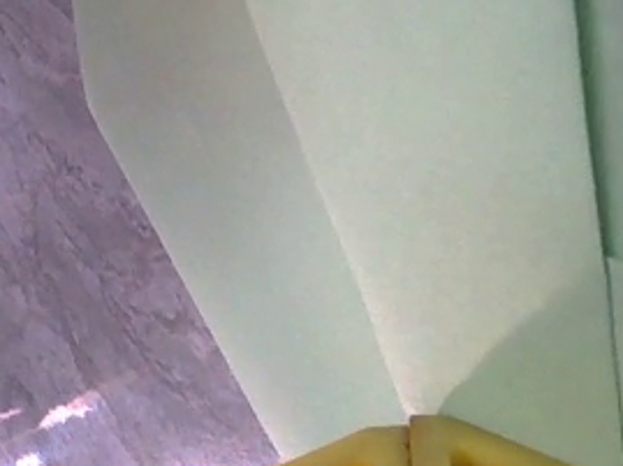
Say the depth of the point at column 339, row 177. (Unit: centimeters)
~9.9 centimeters
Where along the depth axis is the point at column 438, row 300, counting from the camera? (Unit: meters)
~0.091 meters
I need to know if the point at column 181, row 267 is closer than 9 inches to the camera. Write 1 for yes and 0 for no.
1
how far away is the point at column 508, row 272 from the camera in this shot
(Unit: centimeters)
~8.2 centimeters
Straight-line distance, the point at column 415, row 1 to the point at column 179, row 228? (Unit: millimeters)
~62 millimeters
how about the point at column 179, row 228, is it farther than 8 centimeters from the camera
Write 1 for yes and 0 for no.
1
